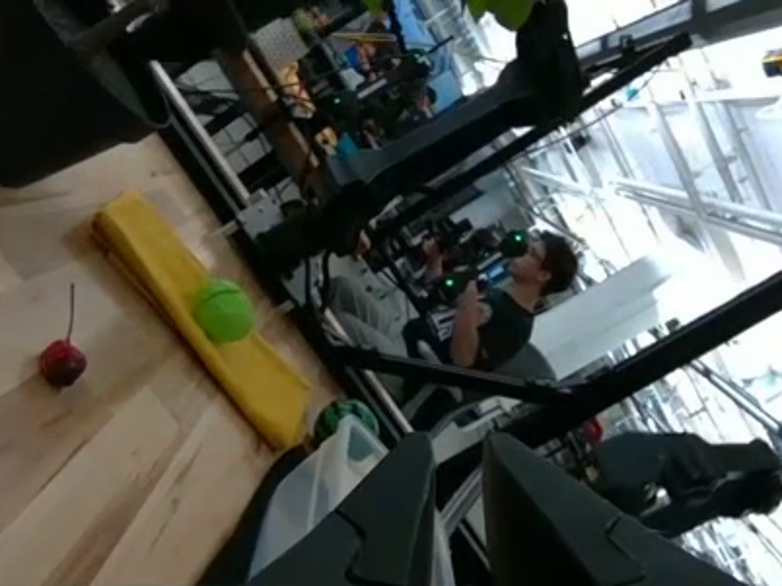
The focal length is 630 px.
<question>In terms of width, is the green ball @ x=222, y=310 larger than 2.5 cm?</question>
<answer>Yes.</answer>
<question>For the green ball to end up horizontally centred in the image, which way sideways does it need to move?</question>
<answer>right</answer>
